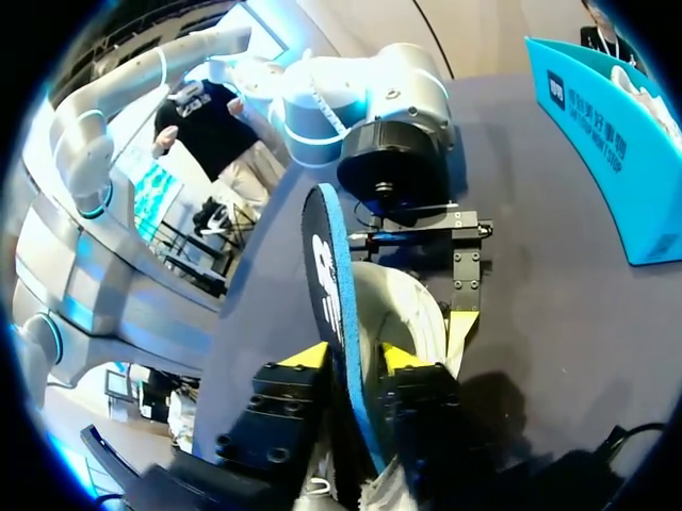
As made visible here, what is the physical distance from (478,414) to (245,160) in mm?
1649

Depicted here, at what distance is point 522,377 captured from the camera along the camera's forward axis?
0.126m

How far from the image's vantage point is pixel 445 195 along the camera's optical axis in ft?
0.510

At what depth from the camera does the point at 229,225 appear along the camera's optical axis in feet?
6.397

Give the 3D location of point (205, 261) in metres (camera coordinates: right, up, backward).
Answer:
(-1.852, 0.006, -2.320)

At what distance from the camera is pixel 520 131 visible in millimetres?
236

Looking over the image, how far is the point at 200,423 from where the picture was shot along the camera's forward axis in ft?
0.901

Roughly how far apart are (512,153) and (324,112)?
0.253 metres

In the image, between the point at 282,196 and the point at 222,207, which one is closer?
the point at 282,196

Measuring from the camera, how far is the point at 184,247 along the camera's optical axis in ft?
6.664

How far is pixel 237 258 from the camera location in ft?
7.161

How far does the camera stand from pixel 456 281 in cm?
14.7

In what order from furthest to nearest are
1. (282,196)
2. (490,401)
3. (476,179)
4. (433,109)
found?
(282,196), (476,179), (433,109), (490,401)

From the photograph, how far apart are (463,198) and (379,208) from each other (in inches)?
5.35

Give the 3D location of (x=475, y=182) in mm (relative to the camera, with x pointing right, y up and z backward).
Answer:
(151, 100, -241)

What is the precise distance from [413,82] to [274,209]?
0.398m

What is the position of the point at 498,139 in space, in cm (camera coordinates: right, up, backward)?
(21.6, 18.5, -25.3)

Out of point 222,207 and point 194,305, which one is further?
point 222,207

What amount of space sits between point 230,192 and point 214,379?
6.916 feet

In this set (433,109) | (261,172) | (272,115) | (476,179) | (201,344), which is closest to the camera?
(433,109)

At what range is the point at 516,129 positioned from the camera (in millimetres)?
242

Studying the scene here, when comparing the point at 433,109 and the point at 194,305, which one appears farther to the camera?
the point at 194,305

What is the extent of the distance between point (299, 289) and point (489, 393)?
0.261 metres
